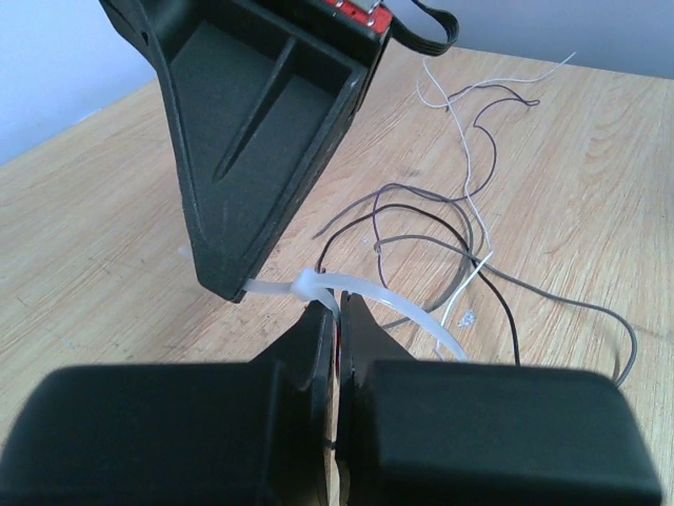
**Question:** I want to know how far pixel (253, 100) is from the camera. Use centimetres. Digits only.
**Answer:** 13.0

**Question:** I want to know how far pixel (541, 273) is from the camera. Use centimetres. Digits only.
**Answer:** 31.7

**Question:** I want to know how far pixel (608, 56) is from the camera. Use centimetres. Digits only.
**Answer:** 56.7

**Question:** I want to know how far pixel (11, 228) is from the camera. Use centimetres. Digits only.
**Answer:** 39.5

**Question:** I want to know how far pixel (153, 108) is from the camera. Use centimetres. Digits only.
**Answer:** 53.6

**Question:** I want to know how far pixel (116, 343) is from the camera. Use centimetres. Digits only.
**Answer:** 30.1

